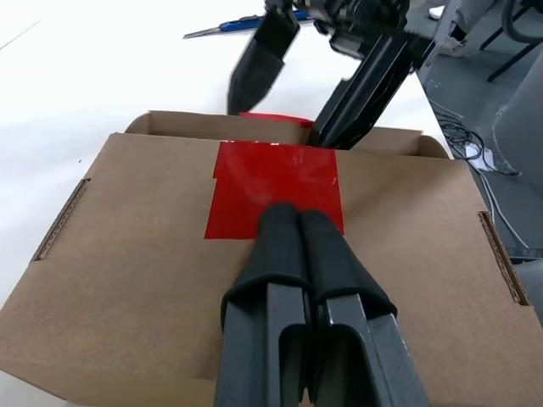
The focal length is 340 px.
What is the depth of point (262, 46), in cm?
19.7
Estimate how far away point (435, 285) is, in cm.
10.1
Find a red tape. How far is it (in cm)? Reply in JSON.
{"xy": [276, 189], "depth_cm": 12.4}
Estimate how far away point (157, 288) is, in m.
0.096
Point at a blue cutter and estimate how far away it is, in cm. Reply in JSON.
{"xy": [242, 24], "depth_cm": 34.6}
